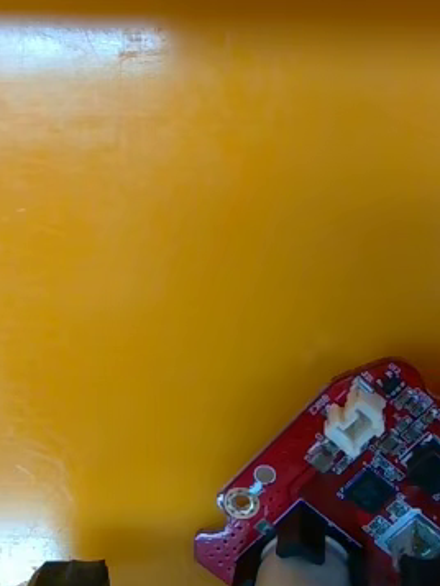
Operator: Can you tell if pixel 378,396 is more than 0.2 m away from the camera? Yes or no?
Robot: no
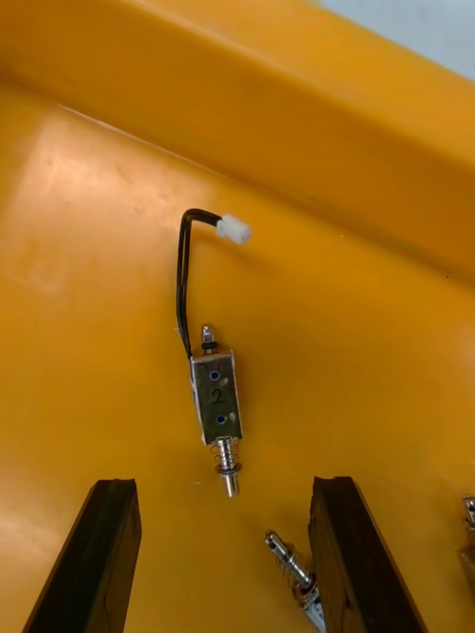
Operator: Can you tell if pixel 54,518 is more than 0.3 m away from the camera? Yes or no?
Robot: no
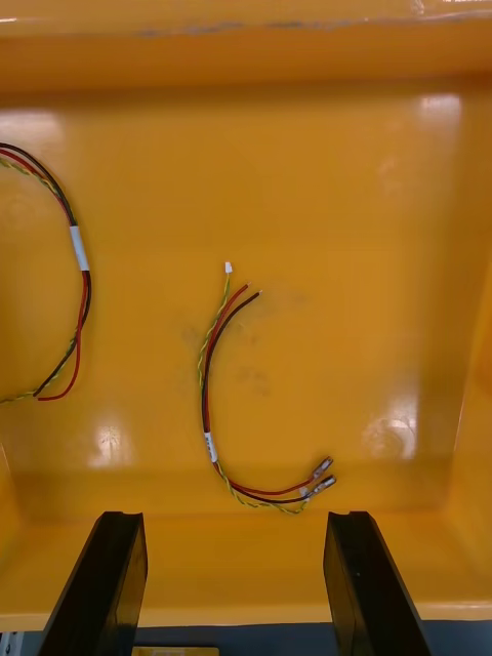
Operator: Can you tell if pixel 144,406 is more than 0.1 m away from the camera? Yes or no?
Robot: yes
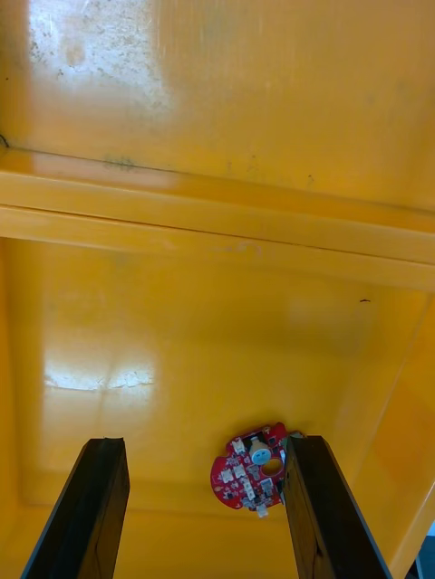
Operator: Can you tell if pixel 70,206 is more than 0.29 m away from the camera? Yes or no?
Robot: no
